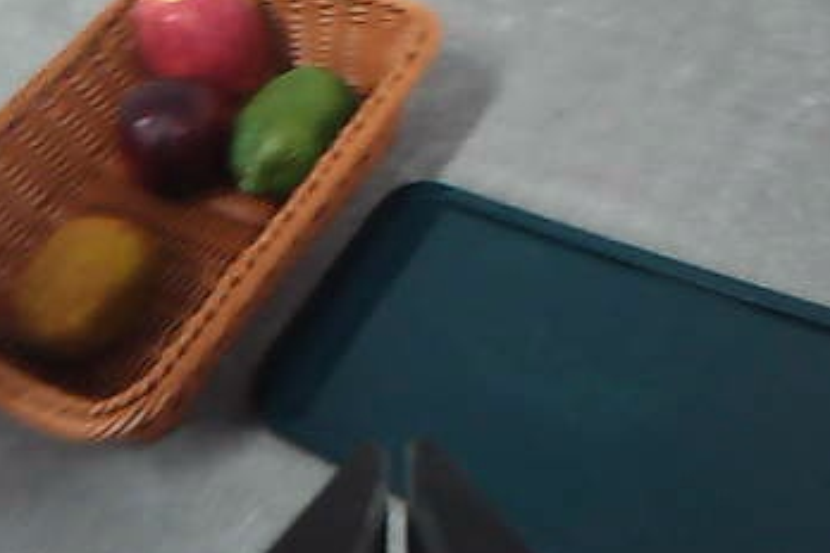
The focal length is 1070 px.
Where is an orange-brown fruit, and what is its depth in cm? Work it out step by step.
Position in the image: (82, 275)
Edge pixels: (47, 354), (121, 221)
Apparent size = √((121 − 47)² + (354 − 221)²) = 152 px
True size ≈ 6.9 cm
Distance = focal length × true size / apparent size = 1070 × 6.9 / 152 = 48.6 cm
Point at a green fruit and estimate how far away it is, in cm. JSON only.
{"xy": [294, 122], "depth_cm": 52.6}
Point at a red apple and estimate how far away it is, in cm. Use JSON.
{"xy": [201, 22], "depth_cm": 56.2}
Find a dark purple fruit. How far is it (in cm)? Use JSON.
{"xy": [177, 127], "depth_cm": 53.3}
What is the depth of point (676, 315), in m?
0.487
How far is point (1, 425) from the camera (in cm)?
50.4
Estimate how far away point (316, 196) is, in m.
0.487
